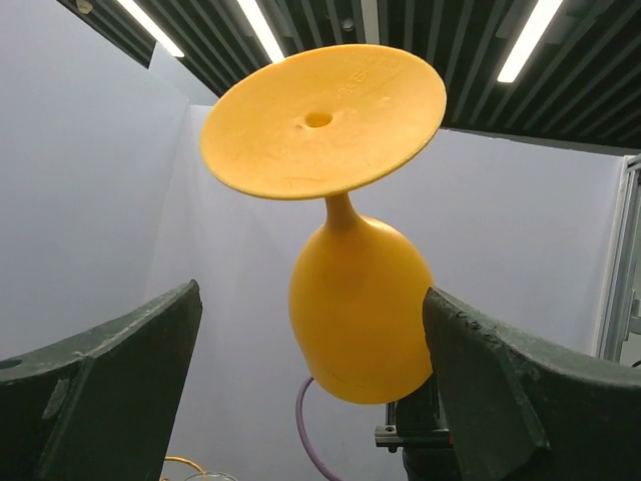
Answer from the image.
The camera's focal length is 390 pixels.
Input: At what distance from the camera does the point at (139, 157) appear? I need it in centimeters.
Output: Estimated at 92.2 centimeters.
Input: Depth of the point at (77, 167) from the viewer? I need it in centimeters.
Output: Its depth is about 77.1 centimeters.
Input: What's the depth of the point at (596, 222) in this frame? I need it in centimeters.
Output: Somewhere near 77.5 centimeters.
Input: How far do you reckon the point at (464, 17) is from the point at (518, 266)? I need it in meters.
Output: It's about 1.872 meters.
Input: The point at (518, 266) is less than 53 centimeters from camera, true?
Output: no
